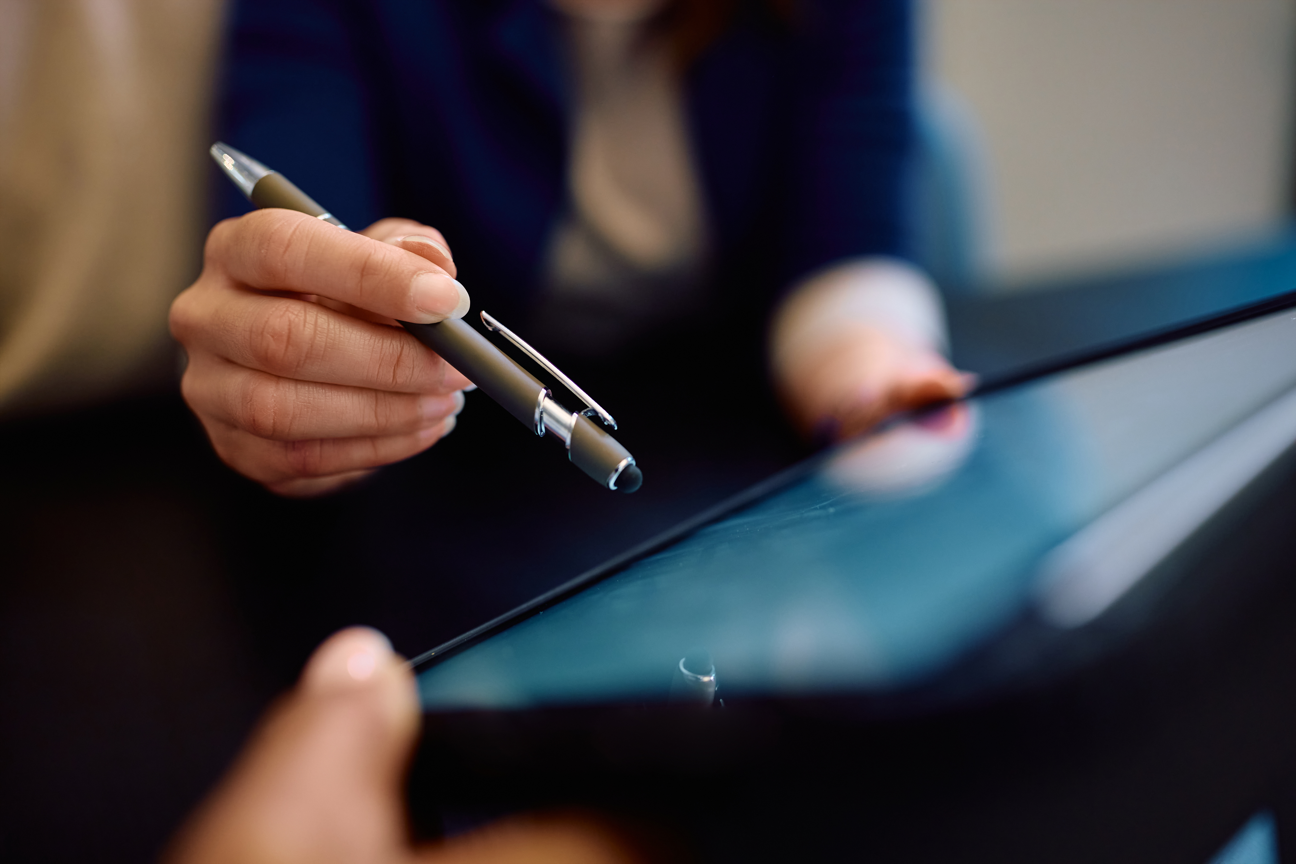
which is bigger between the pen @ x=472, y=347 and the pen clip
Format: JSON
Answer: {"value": "pen"}
